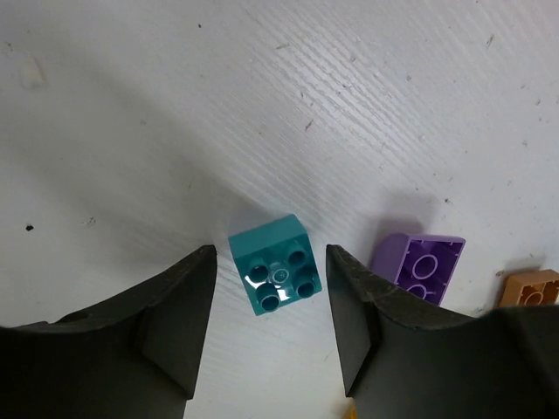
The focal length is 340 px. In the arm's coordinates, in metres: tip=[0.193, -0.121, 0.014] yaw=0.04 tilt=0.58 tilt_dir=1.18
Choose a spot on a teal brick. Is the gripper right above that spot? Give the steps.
Teal brick: pixel (276, 276)
Spot straight below the gripper: (268, 251)
Gap right in the picture: about 0.001 m
Gap up in the picture: about -0.006 m
Picture right, in the arm's axes = (cos(yaw), sin(yaw)) = (cos(0.04), sin(0.04)) = (0.999, 0.040)
Picture up, in the arm's axes = (-sin(yaw), cos(yaw)) = (-0.040, 0.999)
Move = gap right * picture right + gap up * picture up = 0.001 * (0.999, 0.040) + (-0.006) * (-0.040, 0.999) = (0.001, -0.006) m
New position = tip + move = (0.193, -0.121) + (0.001, -0.006) = (0.194, -0.127) m
Distance to move = sqrt(0.001^2 + (-0.006)^2) = 0.006 m
Lined up (within 0.02 m)? 0.006 < 0.02, so yes
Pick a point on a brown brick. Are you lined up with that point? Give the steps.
Brown brick: pixel (528, 288)
Spot straight below the gripper: (268, 251)
Gap right in the picture: about 0.158 m
Gap up in the picture: about -0.047 m
Picture right, in the arm's axes = (cos(yaw), sin(yaw)) = (cos(0.04), sin(0.04)) = (0.999, 0.040)
Picture up, in the arm's axes = (-sin(yaw), cos(yaw)) = (-0.040, 0.999)
Move = gap right * picture right + gap up * picture up = 0.158 * (0.999, 0.040) + (-0.047) * (-0.040, 0.999) = (0.160, -0.041) m
New position = tip + move = (0.193, -0.121) + (0.160, -0.041) = (0.353, -0.162) m
Distance to move = sqrt(0.160^2 + (-0.041)^2) = 0.165 m
Lined up (within 0.02 m)? 0.165 >= 0.02, so no
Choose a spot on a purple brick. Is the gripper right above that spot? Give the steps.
Purple brick: pixel (419, 266)
Spot straight below the gripper: (268, 251)
Gap right in the picture: about 0.071 m
Gap up in the picture: about -0.013 m
Picture right, in the arm's axes = (cos(yaw), sin(yaw)) = (cos(0.04), sin(0.04)) = (0.999, 0.040)
Picture up, in the arm's axes = (-sin(yaw), cos(yaw)) = (-0.040, 0.999)
Move = gap right * picture right + gap up * picture up = 0.071 * (0.999, 0.040) + (-0.013) * (-0.040, 0.999) = (0.071, -0.010) m
New position = tip + move = (0.193, -0.121) + (0.071, -0.010) = (0.264, -0.131) m
Distance to move = sqrt(0.071^2 + (-0.010)^2) = 0.072 m
Lined up (within 0.02 m)? 0.072 >= 0.02, so no
